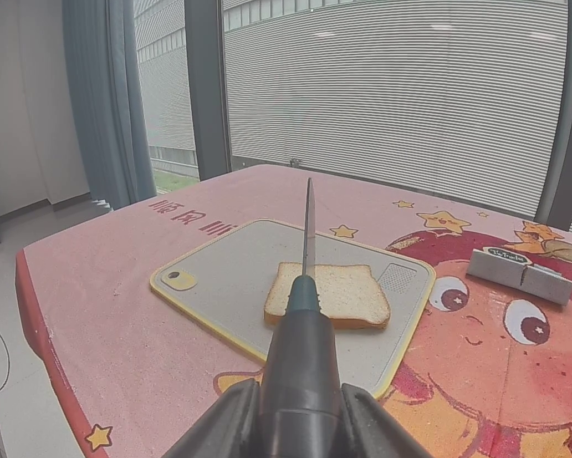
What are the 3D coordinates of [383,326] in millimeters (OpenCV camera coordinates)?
(75, 75, 208)

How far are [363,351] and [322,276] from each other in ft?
0.275

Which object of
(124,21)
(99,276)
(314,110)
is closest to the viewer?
(99,276)

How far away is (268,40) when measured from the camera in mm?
1097

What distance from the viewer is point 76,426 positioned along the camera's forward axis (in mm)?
138

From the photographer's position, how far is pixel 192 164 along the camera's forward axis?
1.735 meters

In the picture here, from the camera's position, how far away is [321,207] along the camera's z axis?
452 mm

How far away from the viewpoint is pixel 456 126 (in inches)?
30.25

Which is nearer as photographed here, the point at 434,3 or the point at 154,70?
the point at 434,3

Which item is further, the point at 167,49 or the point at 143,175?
the point at 143,175

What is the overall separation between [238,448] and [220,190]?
52.4cm

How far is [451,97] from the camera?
0.747 m

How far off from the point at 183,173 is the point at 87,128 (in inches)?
46.27

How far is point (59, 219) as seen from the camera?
97.96 inches

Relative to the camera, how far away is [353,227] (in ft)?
1.260

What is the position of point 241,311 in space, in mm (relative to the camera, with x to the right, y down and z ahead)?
(-38, 70, 236)

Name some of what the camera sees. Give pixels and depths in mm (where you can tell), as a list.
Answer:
- bread (328, 292): 238 mm
- knife (306, 255)

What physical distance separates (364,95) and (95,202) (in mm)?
2995
